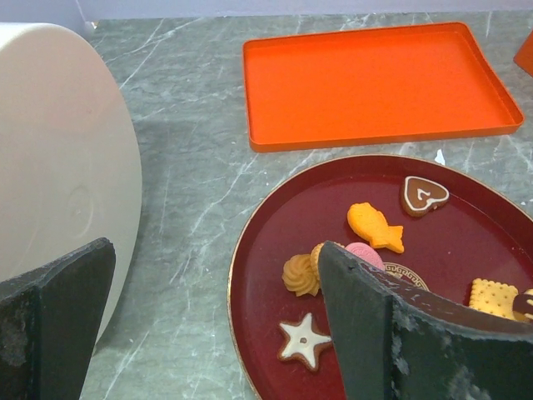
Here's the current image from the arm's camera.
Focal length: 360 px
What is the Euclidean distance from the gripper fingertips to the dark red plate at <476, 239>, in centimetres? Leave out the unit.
32.4
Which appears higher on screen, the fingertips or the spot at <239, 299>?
the fingertips
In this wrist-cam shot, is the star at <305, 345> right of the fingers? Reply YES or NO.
YES
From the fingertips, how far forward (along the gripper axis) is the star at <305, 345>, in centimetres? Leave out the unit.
1.8
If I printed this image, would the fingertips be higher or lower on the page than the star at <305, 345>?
higher
